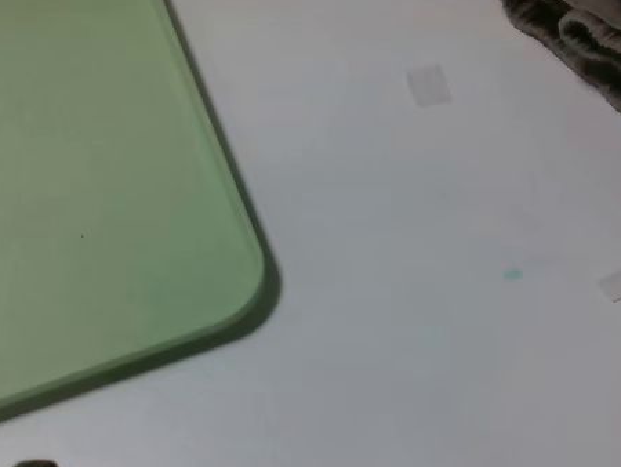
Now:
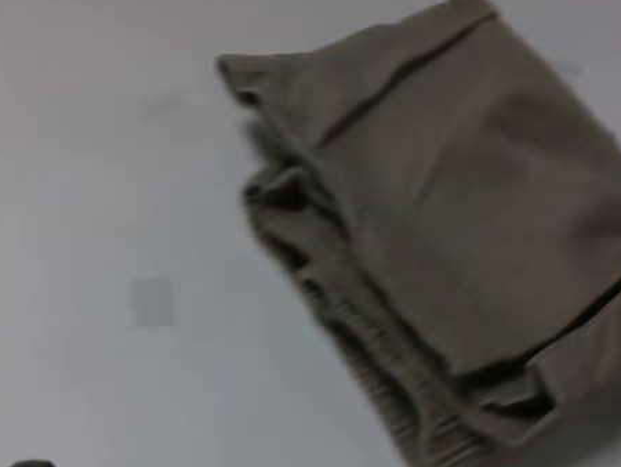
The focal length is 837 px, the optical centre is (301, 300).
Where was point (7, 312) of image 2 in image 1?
[305, 109]
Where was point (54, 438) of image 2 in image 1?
[356, 194]
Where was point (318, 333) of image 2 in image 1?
[586, 87]
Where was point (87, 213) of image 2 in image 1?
[359, 27]
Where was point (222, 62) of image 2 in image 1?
out of view
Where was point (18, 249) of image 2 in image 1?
[307, 63]
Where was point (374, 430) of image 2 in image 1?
out of view
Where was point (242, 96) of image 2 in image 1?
out of view
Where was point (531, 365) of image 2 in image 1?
out of view
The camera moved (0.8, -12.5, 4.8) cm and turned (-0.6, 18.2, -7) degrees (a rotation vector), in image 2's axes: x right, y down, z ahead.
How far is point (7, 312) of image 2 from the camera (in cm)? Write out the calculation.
Same point in image 1: (305, 109)
Lens distortion: small
With the camera's turn undone = (305, 109) rotated by (0.6, -18.2, 7) degrees = (56, 76)
Parallax in y = 76 - 312 = -236 px
Pixels from centre = 76 - 300 = -224 px
Depth = (focal length · move down - pixels from centre · move ahead) / parallax = (837 · (-12.5) - (-224) · 4.8) / (-236) = (-10462.5 - (-1075.2)) / (-236) = -9387.3 / (-236) = 39.8 cm
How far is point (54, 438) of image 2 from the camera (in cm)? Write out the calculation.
Same point in image 1: (356, 194)
Lens distortion: small
With the camera's turn undone = (356, 194) rotated by (0.6, -18.2, 7) degrees = (100, 173)
Parallax in y = 173 - 438 = -265 px
Pixels from centre = 173 - 300 = -127 px
Depth = (focal length · move down - pixels from centre · move ahead) / parallax = (837 · (-12.5) - (-127) · 4.8) / (-265) = (-10462.5 - (-609.6)) / (-265) = -9852.9 / (-265) = 37.2 cm
